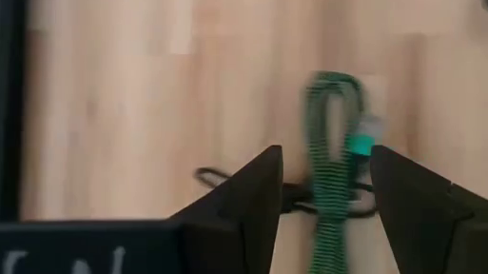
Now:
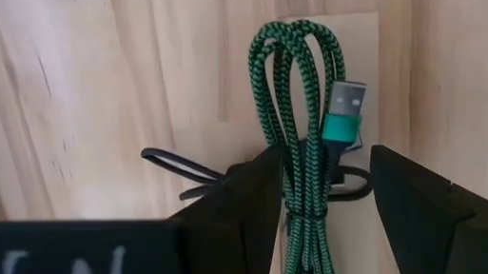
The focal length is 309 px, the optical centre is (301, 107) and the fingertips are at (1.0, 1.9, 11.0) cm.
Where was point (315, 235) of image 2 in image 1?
[333, 239]
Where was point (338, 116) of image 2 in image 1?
[360, 135]
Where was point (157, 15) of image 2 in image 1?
[227, 71]
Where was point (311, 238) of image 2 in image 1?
[330, 242]
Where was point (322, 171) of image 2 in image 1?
[346, 180]
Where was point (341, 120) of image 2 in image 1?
[362, 138]
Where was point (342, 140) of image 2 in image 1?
[362, 153]
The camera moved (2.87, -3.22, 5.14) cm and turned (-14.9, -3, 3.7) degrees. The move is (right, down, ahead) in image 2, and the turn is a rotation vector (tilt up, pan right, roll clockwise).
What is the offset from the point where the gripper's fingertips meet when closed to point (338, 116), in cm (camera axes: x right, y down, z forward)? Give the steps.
In image 1: (360, 135)
Lens distortion: small
Without the rotation = (360, 135) rotated by (14.9, 3, -3.7) degrees = (377, 49)
Shift in y = 49 - 116 = -67 px
Pixels from centre = 49 - 107 = -58 px
Depth = (focal length * move down - pixels from centre * move ahead) / shift = (309 * (-3.22) - (-58) * 5.14) / (-67) = (-994.98 - (-298.12)) / (-67) = -696.86 / (-67) = 10.4 cm
Right of the camera = (x - centre x) * depth / focal length = (338 - 301) * 10.4 / 309 = 1.2 cm
Down from the camera = (y - centre y) * depth / focal length = (116 - 107) * 10.4 / 309 = 0.3 cm
Offset = (right, down, depth) - fingertips = (1.2, 0.3, 10.4) - (1.0, 1.9, 11.0) = (0.2, -1.6, -0.6) cm
Would the fingertips close on that exact spot? maybe
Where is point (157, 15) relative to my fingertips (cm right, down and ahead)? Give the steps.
In image 1: (227, 71)
Lens distortion: small
Without the rotation = (227, 71) rotated by (14.9, 3, -3.7) degrees = (235, -9)
Shift in x = 235 - 157 = 78 px
Pixels from centre = 235 - 301 = -66 px
Depth = (focal length * move right - pixels from centre * move ahead) / shift = (309 * 2.87 - (-66) * 5.14) / 78 = (886.83 - (-339.24)) / 78 = 1226.07 / 78 = 15.7 cm
Right of the camera = (x - centre x) * depth / focal length = (157 - 301) * 15.7 / 309 = -7.3 cm
Down from the camera = (y - centre y) * depth / focal length = (15 - 107) * 15.7 / 309 = -4.7 cm
Offset = (right, down, depth) - fingertips = (-7.3, -4.7, 15.7) - (1.0, 1.9, 11.0) = (-8.3, -6.6, 4.7) cm
Would the fingertips close on that exact spot? no
